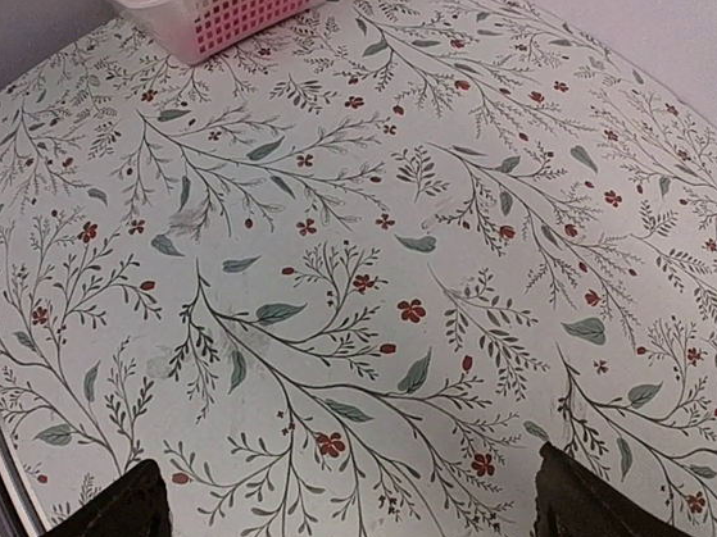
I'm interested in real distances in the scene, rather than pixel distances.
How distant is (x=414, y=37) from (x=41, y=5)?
519 millimetres

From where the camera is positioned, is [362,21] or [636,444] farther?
[362,21]

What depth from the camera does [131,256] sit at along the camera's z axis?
0.954 feet

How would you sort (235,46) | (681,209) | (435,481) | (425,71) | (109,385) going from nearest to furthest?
(435,481) → (109,385) → (681,209) → (425,71) → (235,46)

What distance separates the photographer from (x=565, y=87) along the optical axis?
382 mm

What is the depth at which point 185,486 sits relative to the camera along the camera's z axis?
21.8 centimetres

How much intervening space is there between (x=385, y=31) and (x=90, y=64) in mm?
351

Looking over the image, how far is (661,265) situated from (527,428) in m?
0.175

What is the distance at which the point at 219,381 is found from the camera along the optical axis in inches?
9.83

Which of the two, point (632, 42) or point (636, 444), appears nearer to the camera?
point (636, 444)

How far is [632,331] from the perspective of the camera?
0.263 metres

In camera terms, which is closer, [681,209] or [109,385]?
[109,385]

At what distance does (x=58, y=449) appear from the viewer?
0.222m

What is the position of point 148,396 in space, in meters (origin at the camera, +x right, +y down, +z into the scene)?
(-0.131, 0.080, 0.243)

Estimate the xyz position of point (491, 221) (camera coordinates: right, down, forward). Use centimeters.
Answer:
(9.6, -3.4, 30.5)

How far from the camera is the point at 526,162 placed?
333mm

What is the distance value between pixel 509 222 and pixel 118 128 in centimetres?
35.5

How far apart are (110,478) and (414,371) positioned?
0.656ft

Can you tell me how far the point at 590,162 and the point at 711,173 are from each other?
156 millimetres

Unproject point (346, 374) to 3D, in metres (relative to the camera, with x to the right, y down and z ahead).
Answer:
(-0.007, 0.063, 0.253)

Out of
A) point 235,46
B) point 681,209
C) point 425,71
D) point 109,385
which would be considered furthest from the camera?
point 235,46

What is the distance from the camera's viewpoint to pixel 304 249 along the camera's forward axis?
0.293 m

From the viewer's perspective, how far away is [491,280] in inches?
11.12
